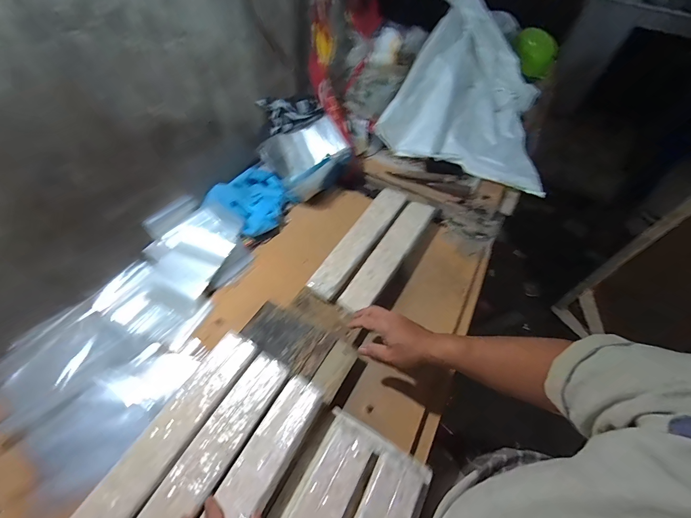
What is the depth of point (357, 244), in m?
0.74
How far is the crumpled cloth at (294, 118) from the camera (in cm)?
86.6
